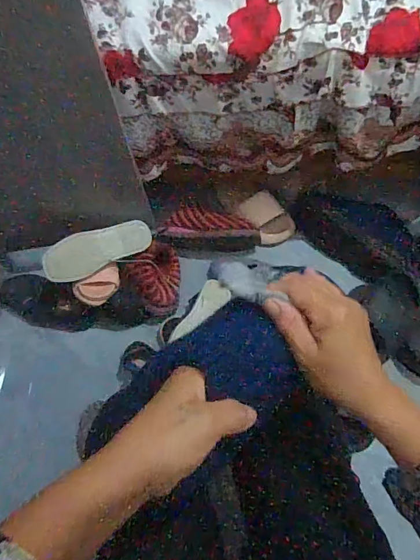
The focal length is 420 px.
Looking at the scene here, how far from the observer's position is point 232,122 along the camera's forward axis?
758 millimetres

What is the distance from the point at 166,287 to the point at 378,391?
0.642m

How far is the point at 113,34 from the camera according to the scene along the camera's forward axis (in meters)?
0.650

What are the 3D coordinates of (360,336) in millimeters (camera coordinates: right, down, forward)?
(119, 45, 335)

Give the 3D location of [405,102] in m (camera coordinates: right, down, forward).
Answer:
(0.315, -0.287, 0.679)

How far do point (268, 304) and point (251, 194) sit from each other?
62.2 centimetres

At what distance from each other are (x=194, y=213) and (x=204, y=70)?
1.033 ft

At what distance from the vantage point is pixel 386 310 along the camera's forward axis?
2.992 feet

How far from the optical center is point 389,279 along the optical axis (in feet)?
2.978

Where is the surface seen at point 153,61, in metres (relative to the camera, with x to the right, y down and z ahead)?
(-0.088, -0.339, 0.654)

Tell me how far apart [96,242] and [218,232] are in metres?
0.265

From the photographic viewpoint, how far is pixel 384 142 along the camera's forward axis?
0.771 metres

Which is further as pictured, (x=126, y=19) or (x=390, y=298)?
(x=390, y=298)

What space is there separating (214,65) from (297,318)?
48.9 centimetres

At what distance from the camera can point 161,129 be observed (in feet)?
2.483

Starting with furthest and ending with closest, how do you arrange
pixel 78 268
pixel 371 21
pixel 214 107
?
1. pixel 78 268
2. pixel 214 107
3. pixel 371 21

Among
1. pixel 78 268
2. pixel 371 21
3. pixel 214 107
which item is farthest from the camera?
pixel 78 268

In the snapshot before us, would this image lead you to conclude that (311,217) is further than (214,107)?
Yes

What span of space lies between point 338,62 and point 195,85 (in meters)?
0.225

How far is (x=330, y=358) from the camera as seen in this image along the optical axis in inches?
13.06

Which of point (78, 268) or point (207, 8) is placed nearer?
point (207, 8)

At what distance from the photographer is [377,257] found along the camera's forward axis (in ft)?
3.016

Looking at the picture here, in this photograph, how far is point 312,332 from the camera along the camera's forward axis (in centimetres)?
33.2
